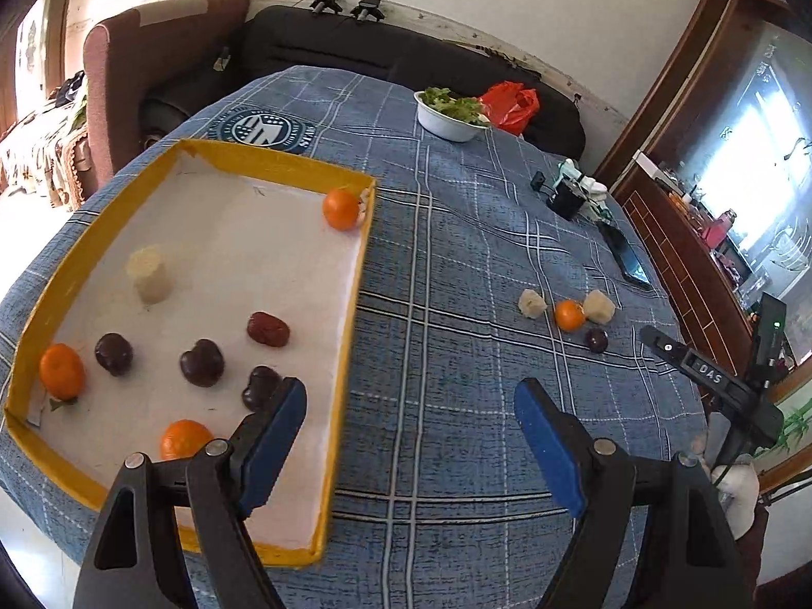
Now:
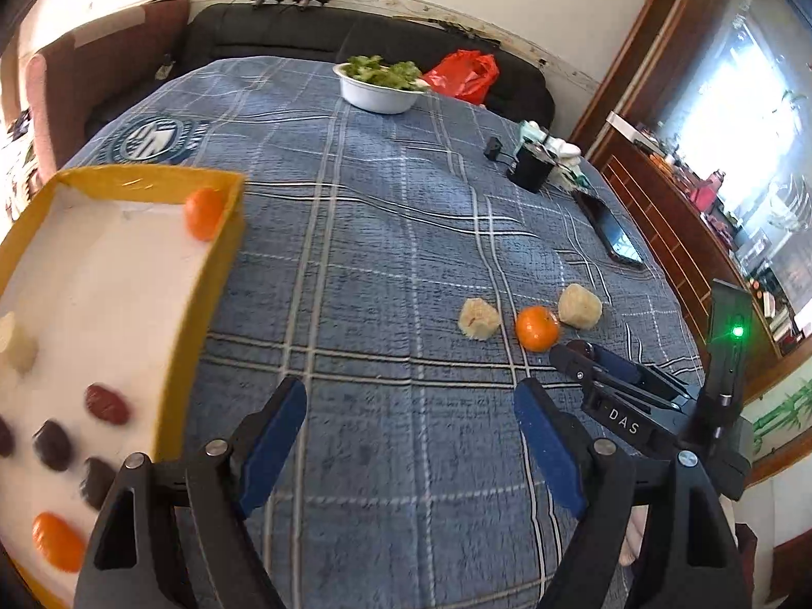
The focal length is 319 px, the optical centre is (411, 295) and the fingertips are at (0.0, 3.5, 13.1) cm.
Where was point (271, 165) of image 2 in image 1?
[378, 173]
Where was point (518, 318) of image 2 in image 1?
[556, 307]
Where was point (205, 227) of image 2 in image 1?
[348, 216]
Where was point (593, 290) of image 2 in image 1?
[609, 297]
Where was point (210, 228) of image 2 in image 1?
[352, 217]
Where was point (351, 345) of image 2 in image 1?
[452, 308]
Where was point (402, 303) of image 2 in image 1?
[482, 286]
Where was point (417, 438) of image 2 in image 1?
[496, 373]
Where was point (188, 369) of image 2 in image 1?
[352, 313]
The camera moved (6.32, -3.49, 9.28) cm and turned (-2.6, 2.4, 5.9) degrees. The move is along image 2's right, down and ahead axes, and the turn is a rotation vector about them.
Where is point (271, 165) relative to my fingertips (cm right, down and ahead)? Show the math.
Match in image 1: (378, 173)
Lens distortion: too large to triangulate
Depth ≈ 26.7 cm
Right of the camera ≈ -13.4 cm
Down from the camera ≈ -12.5 cm
From the fingertips = (right, down, depth) − fingertips = (-13.4, -12.5, 26.7) − (0.0, 3.5, 13.1) = (-13.4, -16.0, 13.6) cm
Would closing now pinch that exact spot? no
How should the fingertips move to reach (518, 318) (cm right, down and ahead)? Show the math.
Match in image 1: (556, 307)
Lens distortion: small
Without the rotation = (556, 307) rotated by (2.6, -2.4, -5.9) degrees = (540, 278)
Disparity in y = 278 − 318 = -40 px
Pixels from centre = 278 − 295 = -17 px
Depth = (focal length × move down − pixels from centre × move ahead) / disparity = (319 × (-3.49) − (-17) × 9.28) / (-40) = (-1113.31 − (-157.76)) / (-40) = -955.55 / (-40) = 23.9 cm
Right of the camera ≈ 8.4 cm
Down from the camera ≈ 1.8 cm
From the fingertips = (right, down, depth) − fingertips = (8.4, 1.8, 23.9) − (0.0, 3.5, 13.1) = (8.4, -1.7, 10.8) cm
Would closing now pinch that exact spot? no
